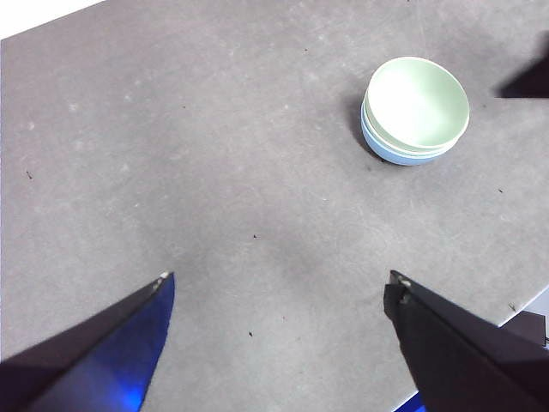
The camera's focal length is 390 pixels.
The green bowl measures 14.1 cm across.
